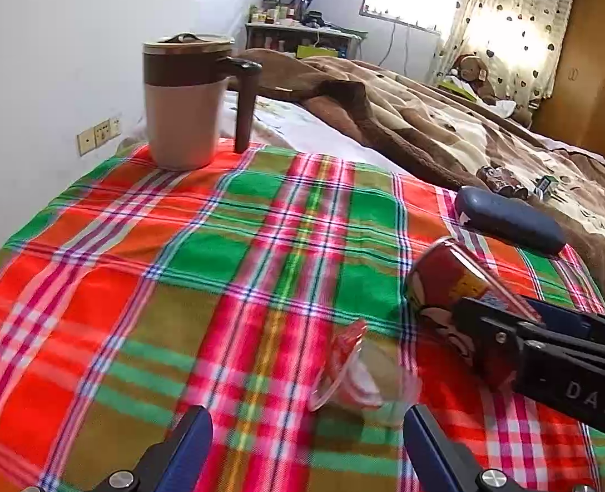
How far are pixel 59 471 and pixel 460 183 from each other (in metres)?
0.600

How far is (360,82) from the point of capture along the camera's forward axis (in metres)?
0.736

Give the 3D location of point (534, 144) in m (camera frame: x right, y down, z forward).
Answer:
(1.150, -0.584, 1.406)

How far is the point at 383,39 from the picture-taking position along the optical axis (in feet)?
7.287

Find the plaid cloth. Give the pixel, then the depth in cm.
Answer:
(103, 286), 18.5 cm

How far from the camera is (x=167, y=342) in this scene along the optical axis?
0.529 feet

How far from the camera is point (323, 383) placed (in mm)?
146

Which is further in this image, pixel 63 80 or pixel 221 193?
pixel 63 80

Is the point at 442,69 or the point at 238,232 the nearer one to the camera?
the point at 238,232

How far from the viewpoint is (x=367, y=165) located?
15.27 inches

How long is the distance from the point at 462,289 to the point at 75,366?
0.207 m

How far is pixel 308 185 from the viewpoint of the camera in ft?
1.043

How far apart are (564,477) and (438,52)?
2.682m

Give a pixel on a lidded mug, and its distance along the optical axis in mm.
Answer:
[187, 102], 279 mm

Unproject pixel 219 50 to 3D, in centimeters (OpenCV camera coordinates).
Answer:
(-7.2, -17.8, 26.4)

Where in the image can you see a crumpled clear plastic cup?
(360, 375)

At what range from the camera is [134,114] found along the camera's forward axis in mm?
1303

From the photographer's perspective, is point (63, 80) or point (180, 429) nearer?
point (180, 429)

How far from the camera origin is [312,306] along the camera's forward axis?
0.644ft

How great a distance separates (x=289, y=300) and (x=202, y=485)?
113mm
